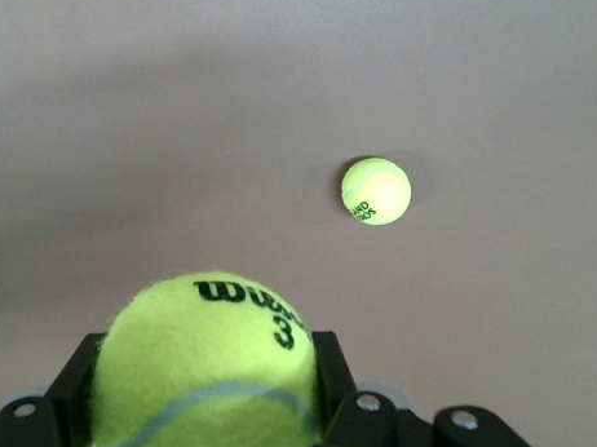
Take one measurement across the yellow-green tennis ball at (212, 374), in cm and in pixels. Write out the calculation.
Physical size: about 5.6 cm
Edge pixels: (94, 374), (315, 374)
Size in the image = 315 - 94 = 221 px
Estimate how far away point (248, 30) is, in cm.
48.7
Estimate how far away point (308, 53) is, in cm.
49.4
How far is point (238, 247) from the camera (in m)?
0.56
